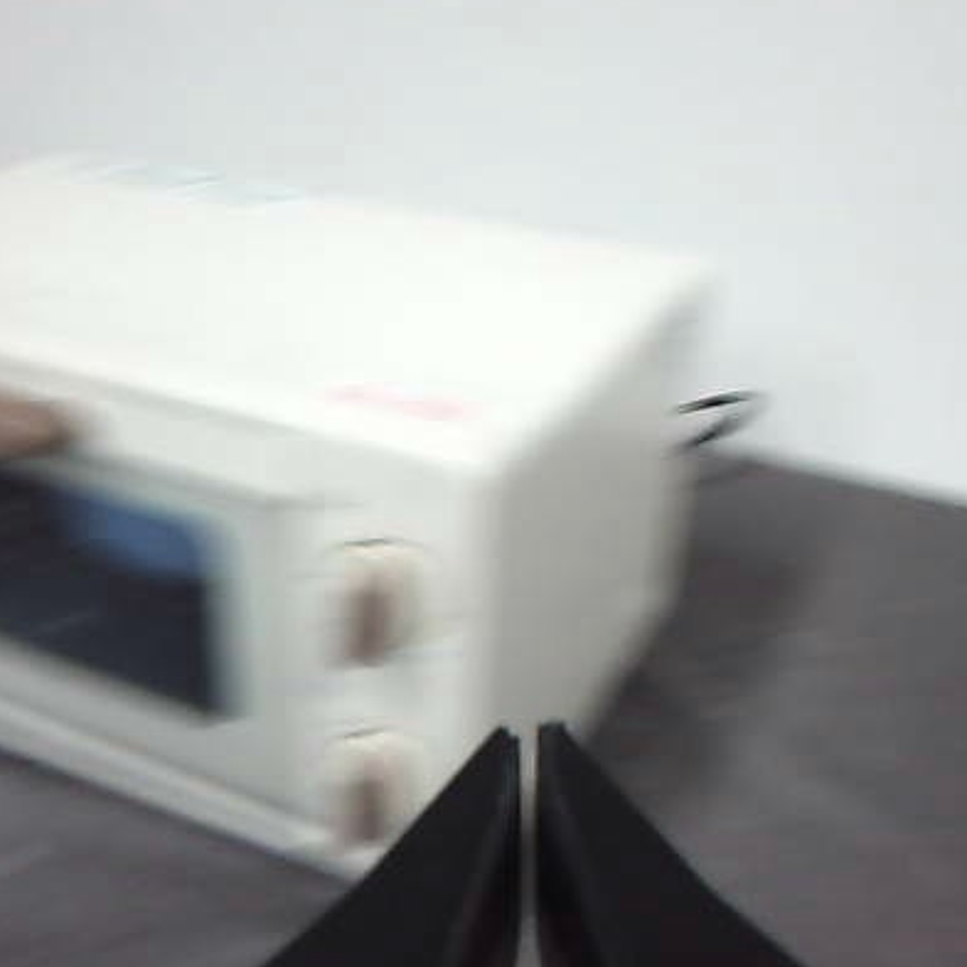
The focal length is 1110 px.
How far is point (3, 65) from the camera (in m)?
0.866
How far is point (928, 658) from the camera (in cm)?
57.2
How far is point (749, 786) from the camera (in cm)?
48.8
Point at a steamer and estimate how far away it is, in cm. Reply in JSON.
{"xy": [210, 488], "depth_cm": 35.8}
